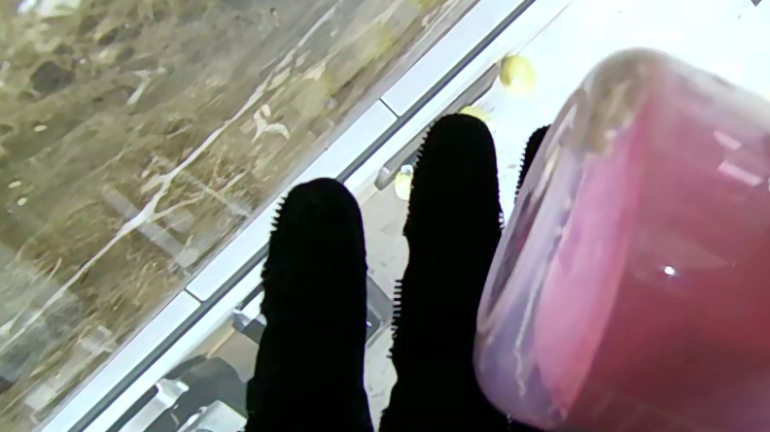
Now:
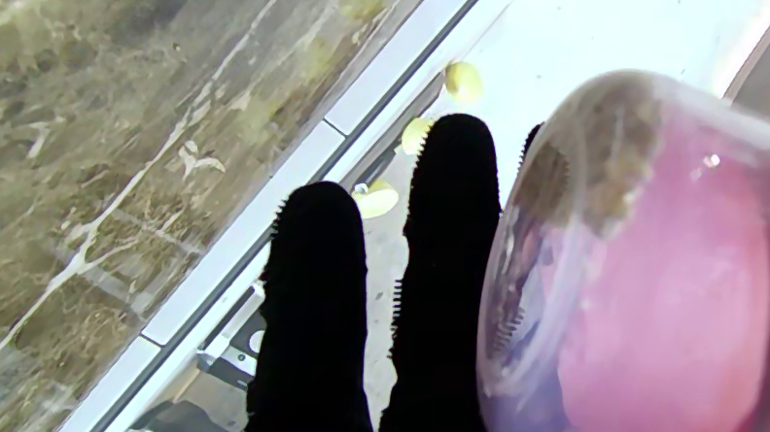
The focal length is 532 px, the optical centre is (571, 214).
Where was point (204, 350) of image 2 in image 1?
[241, 311]
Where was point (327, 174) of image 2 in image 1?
[376, 151]
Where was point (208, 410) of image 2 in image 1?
[238, 368]
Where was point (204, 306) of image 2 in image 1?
[244, 269]
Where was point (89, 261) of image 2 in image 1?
[158, 211]
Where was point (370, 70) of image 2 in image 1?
[430, 54]
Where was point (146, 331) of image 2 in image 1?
[190, 286]
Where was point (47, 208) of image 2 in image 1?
[133, 155]
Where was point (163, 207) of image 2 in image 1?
[230, 166]
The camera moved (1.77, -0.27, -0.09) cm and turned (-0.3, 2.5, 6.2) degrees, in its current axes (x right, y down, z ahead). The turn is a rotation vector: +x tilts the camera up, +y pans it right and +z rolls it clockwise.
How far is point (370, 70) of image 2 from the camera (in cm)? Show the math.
In image 1: (430, 54)
Lens distortion: small
With the camera's turn undone = (430, 54) rotated by (0.3, -2.5, -6.2) degrees = (388, 66)
Disparity in x = 388 - 370 = 18 px
Pixels from centre = 388 - 571 = -183 px
Depth = (focal length * move right - pixels from centre * move ahead) / disparity = (532 * 1.77 - (-183) * (-0.09)) / 18 = (941.64 - 16.47) / 18 = 925.17 / 18 = 51.4 cm
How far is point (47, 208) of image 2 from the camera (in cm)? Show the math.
In image 1: (133, 155)
Lens distortion: too large to triangulate
Estimated depth ≈ 19.4 cm
